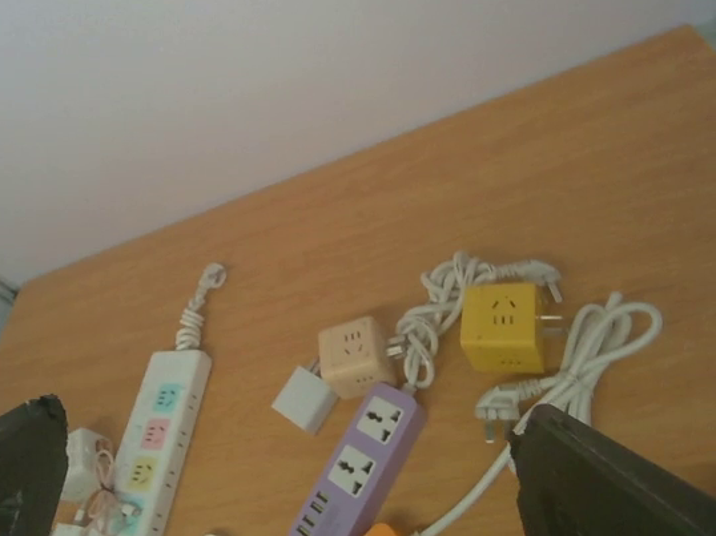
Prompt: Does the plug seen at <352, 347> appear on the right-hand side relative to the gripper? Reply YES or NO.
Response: YES

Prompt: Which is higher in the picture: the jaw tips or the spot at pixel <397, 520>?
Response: the jaw tips

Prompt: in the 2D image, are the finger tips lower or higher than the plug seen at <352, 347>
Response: lower

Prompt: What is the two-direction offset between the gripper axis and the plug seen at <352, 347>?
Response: 5.5 centimetres right, 22.3 centimetres down

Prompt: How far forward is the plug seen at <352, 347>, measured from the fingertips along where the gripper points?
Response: 32.2 centimetres

